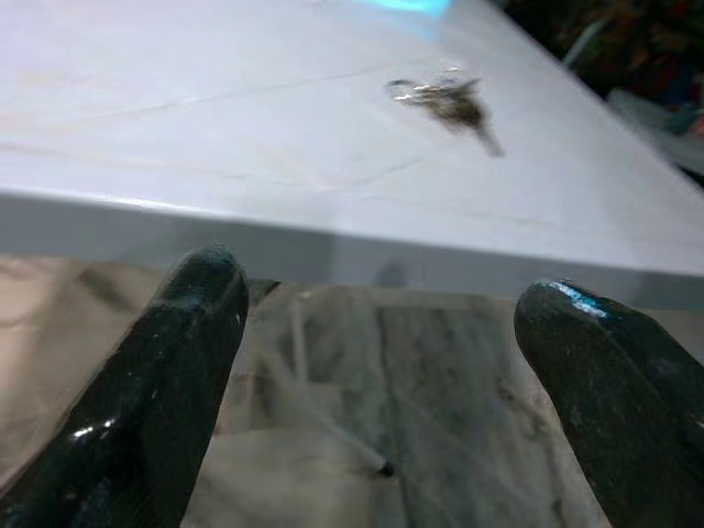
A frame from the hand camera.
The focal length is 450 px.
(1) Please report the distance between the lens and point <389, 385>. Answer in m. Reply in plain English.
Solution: Point <389, 385> sits about 1.022 m away.
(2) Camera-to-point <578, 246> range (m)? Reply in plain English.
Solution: It's 0.299 m away.
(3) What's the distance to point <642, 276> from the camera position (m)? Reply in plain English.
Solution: It's roughly 0.298 m from the lens.
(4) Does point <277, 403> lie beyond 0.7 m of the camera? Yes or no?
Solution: Yes
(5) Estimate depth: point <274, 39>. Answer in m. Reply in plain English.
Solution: 0.400 m from the camera.
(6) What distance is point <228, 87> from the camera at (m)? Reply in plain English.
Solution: Point <228, 87> sits about 0.311 m away.
